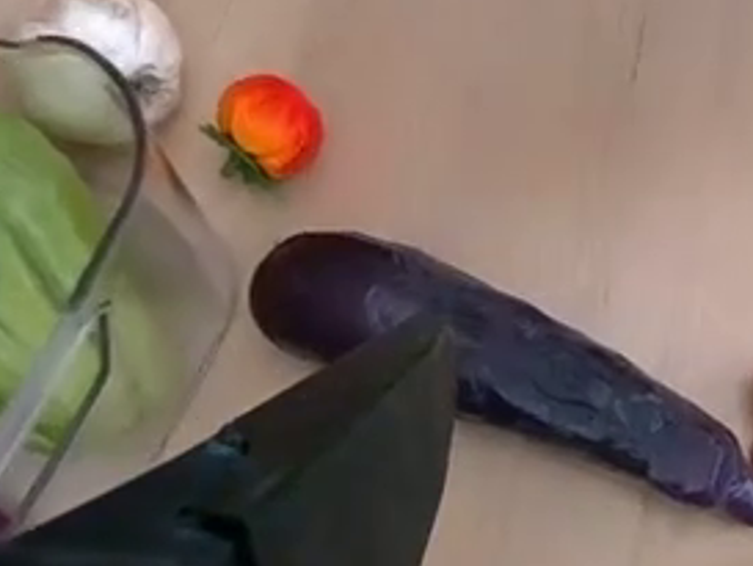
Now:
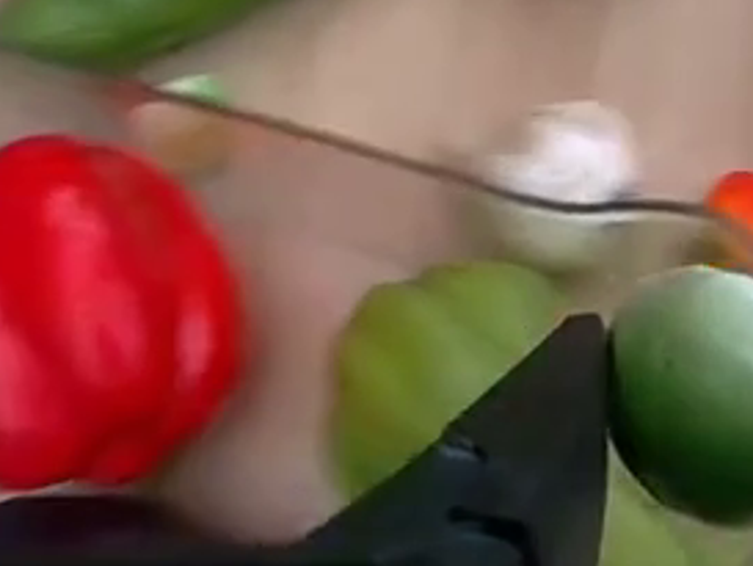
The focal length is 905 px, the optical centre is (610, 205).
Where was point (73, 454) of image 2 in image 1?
out of view
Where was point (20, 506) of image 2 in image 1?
out of view
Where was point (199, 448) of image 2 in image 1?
out of view
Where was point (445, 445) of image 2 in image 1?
on the gripper
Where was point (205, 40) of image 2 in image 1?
out of view
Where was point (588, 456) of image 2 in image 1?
on the gripper
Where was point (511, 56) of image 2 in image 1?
out of view
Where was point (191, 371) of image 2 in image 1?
out of view
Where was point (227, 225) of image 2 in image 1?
out of view
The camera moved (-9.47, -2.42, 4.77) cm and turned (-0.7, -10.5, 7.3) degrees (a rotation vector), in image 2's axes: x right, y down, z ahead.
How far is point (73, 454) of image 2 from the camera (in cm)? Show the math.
In image 1: out of view, so can't triangulate
Depth ≈ 21.0 cm
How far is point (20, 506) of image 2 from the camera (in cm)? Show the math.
In image 1: out of view, so can't triangulate
Depth ≈ 22.4 cm
